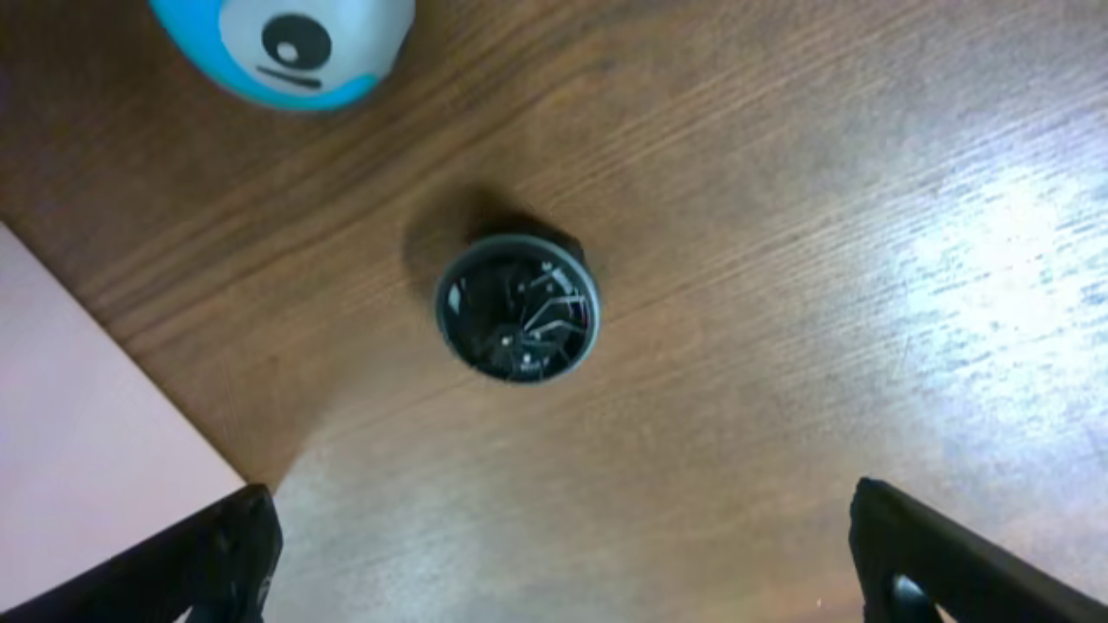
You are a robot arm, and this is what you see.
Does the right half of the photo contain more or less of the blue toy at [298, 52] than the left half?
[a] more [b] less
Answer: b
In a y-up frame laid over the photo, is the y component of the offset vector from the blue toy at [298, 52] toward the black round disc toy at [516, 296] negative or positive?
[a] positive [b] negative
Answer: b
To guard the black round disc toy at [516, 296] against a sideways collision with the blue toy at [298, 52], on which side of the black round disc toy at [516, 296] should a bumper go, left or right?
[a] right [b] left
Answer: b
